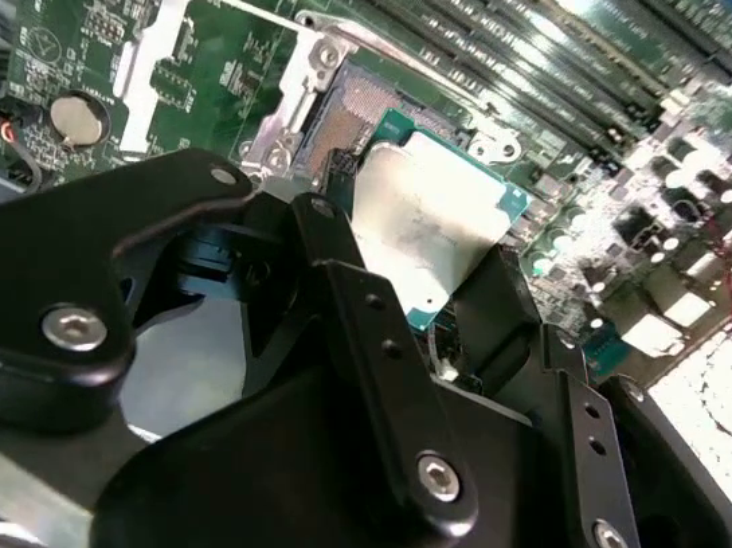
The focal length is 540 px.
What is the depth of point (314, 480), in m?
0.068
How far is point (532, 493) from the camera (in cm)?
8.4
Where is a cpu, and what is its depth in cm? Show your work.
Location: (430, 222)
Edges: (358, 166), (474, 264)
Size in pixels = √((474 - 358)² + (264 - 166)²) = 152 px
Physical size ≈ 4.4 cm
Depth = focal length × physical size / size in pixels = 540 × 4.4 / 152 = 15.6 cm
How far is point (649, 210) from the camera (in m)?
0.239
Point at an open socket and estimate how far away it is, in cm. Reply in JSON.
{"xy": [353, 114], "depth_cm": 21.4}
